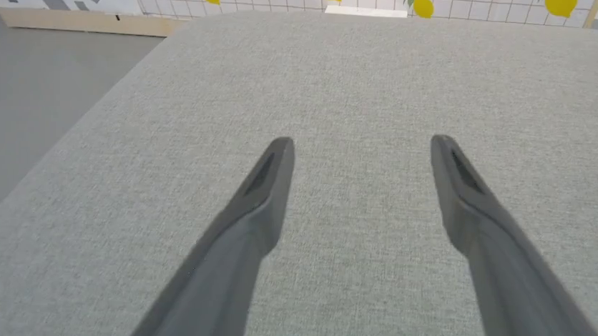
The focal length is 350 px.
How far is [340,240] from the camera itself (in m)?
0.21

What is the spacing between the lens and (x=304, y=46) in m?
0.36

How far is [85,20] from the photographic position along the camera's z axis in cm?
114.8

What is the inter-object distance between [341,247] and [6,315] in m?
0.19

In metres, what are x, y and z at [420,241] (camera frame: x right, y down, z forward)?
(0.071, 0.043, 0.202)

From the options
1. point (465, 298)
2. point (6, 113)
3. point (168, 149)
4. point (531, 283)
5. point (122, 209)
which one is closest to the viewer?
point (531, 283)

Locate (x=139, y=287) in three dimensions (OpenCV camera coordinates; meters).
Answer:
(-0.087, 0.065, 0.216)

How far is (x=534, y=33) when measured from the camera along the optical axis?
34.4cm

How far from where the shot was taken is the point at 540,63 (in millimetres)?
297

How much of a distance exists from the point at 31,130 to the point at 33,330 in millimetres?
886

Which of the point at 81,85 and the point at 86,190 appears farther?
the point at 81,85

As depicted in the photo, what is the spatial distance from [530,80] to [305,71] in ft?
0.67

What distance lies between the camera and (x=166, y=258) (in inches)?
8.80

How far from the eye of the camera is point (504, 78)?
28.3 cm

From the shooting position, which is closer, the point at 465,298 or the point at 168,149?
the point at 465,298

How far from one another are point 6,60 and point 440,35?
1.35 m

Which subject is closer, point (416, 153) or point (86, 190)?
point (416, 153)

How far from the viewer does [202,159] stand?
10.60 inches

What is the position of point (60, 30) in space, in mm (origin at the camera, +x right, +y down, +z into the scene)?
(-807, -469, 1230)

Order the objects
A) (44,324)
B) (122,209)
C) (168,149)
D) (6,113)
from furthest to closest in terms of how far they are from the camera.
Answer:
(6,113) > (168,149) > (122,209) > (44,324)

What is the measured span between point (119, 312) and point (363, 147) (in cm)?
17.3

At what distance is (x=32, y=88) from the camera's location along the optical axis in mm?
1035

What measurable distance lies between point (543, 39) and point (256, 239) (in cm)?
40.2
